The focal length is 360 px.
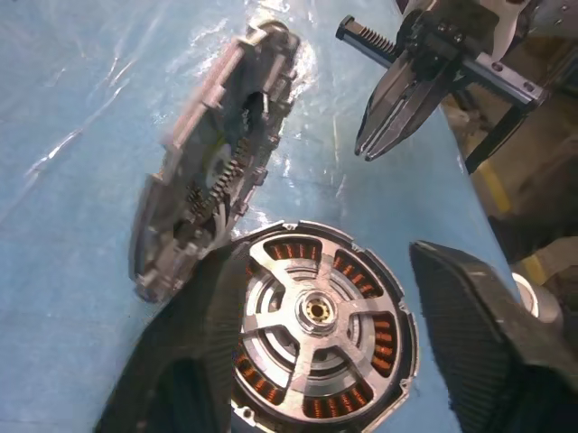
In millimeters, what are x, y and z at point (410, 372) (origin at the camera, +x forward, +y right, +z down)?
(131, 45, 57)

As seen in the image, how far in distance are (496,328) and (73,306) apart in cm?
16.8

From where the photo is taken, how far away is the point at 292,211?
0.779ft

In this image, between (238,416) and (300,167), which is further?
(300,167)

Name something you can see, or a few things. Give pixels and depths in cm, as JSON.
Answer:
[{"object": "spoked rotor", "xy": [315, 316], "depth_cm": 13.6}]

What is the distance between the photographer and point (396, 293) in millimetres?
148

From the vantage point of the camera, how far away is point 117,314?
16.4cm

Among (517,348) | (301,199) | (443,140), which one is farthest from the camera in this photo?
(443,140)

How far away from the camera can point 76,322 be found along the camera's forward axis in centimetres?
15.7

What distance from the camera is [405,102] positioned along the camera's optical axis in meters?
0.179

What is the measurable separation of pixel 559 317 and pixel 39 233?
0.425 metres

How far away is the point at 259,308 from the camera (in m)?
0.135

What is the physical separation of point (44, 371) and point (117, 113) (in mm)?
176

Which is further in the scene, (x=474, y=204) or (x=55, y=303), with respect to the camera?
(x=474, y=204)

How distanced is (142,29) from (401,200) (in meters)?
0.282

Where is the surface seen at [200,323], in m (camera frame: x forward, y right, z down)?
(0.066, -0.017, 0.020)

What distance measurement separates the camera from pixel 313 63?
36.7 cm

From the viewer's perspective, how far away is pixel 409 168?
304 mm
